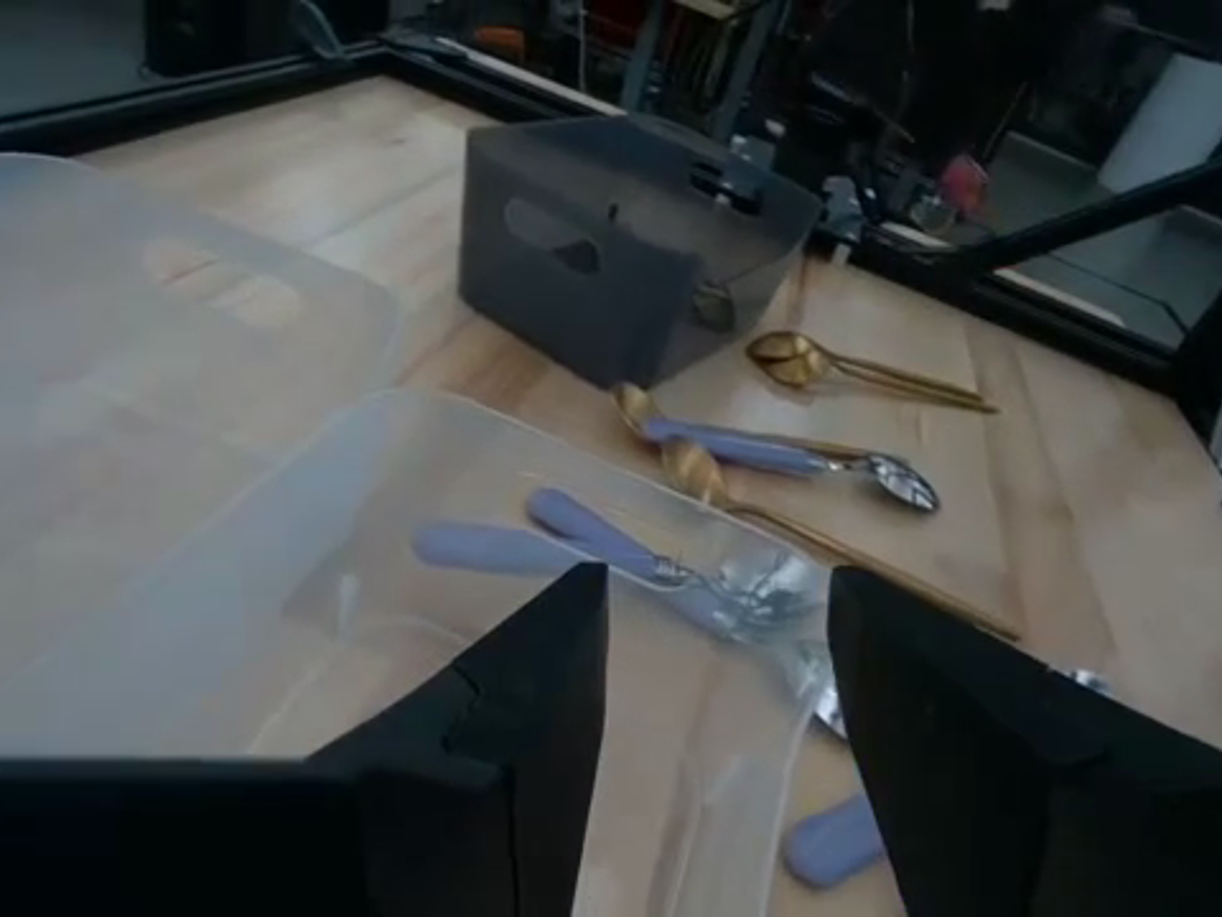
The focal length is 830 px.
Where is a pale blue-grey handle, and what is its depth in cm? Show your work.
Location: (492, 548)
Edges: (412, 541), (584, 558)
Span in pixels = √((584 - 412)² + (558 - 541)²) = 173 px
True span ≈ 5.7 cm
Depth = focal length × true span / span in pixels = 830 × 5.7 / 173 = 27.3 cm
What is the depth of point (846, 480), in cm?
40.6
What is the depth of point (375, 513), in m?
0.28
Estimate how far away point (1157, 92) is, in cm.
453.1
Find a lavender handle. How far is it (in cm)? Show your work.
Location: (556, 508)
Edges: (530, 494), (659, 575)
Span in pixels = √((659 - 530)² + (575 - 494)²) = 152 px
True span ≈ 5.9 cm
Depth = focal length × true span / span in pixels = 830 × 5.9 / 152 = 32.2 cm
